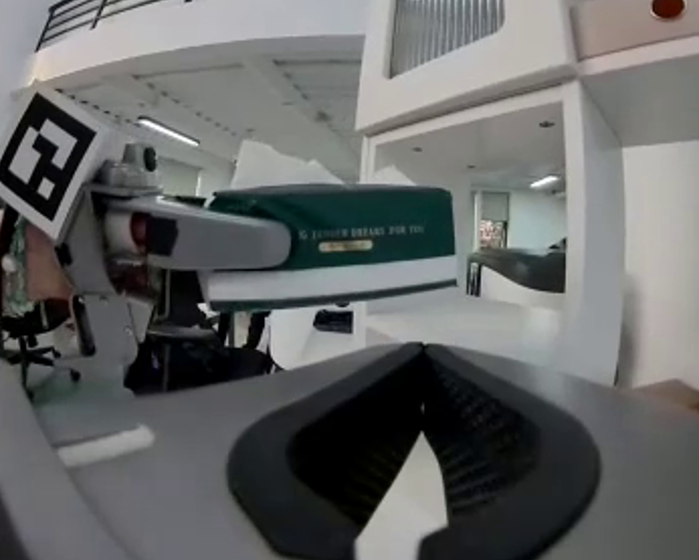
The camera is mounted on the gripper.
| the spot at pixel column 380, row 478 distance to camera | 10.2 cm. |
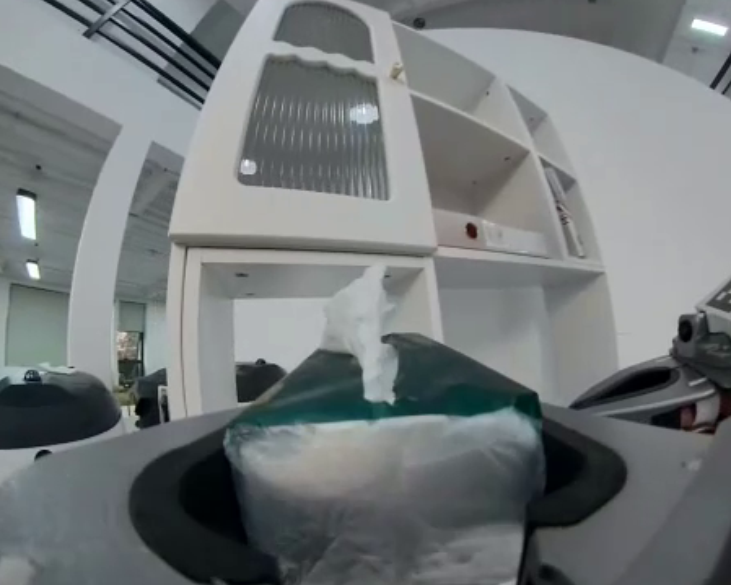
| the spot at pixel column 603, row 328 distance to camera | 56.4 cm. |
